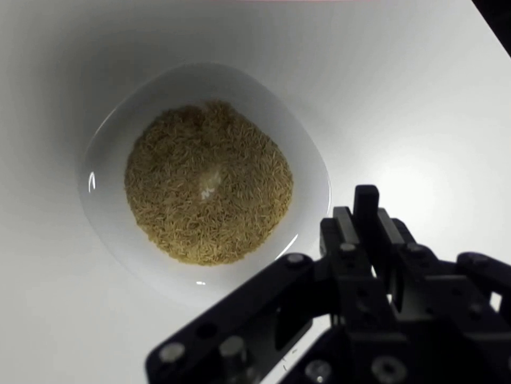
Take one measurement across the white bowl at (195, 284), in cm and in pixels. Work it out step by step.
True size ≈ 21.6 cm
Edge pixels: (101, 239), (300, 125)
Apparent size = √((300 − 101)² + (239 − 125)²) = 229 px
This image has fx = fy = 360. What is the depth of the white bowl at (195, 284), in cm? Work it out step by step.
Distance = focal length × true size ÷ apparent size = 360 × 21.6 ÷ 229 = 34.0 cm
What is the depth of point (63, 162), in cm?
36.0
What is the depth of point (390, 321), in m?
0.086
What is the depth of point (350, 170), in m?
0.374
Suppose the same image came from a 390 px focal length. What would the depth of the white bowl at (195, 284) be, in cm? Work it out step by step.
Distance = focal length × true size ÷ apparent size = 390 × 21.6 ÷ 229 = 36.8 cm
